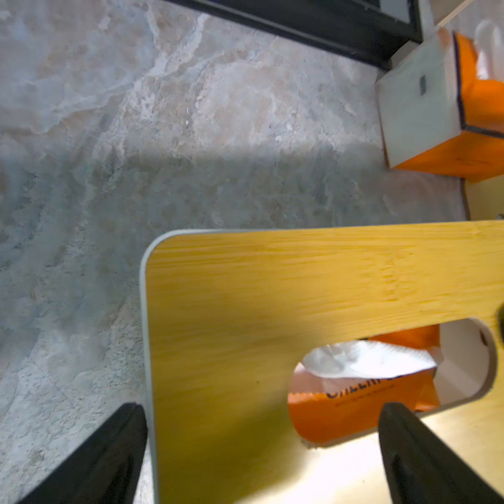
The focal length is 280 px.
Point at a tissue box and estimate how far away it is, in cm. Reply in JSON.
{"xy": [456, 121], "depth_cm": 22.0}
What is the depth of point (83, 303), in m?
0.17
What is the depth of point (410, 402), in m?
0.15
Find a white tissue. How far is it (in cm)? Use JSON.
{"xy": [363, 358], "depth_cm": 12.8}
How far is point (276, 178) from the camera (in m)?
0.23
